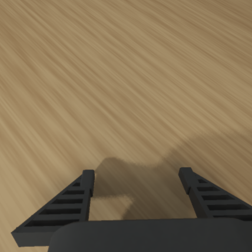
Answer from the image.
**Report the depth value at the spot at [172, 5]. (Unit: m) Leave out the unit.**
0.245

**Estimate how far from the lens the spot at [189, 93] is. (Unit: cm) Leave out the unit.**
18.2

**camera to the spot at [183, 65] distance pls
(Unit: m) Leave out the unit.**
0.198

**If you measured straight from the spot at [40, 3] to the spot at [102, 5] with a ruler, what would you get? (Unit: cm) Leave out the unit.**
8.0

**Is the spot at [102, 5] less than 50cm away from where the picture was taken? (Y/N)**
Y

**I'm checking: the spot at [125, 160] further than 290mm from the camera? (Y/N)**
N

